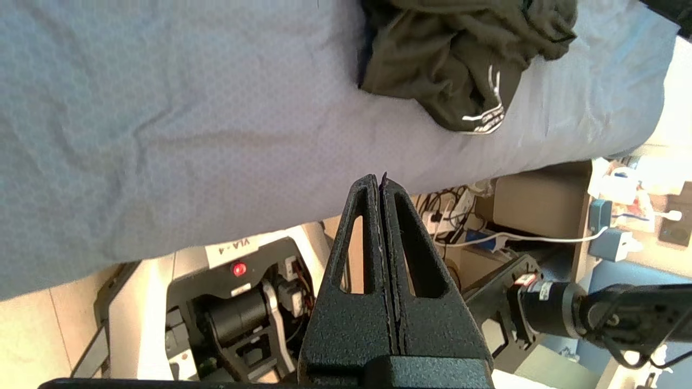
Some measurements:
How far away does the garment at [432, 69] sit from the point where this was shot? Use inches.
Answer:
about 15.5 in
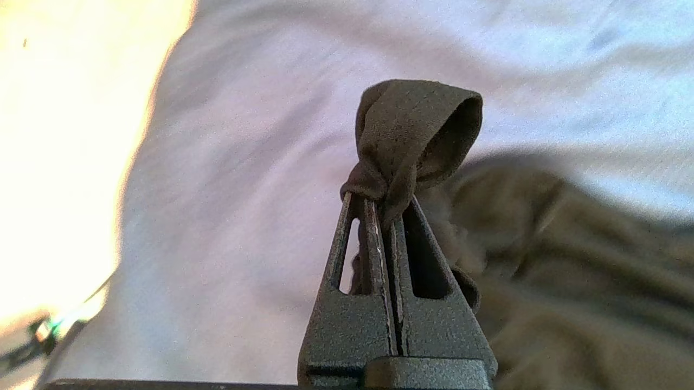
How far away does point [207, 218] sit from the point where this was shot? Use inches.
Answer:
about 7.5 in
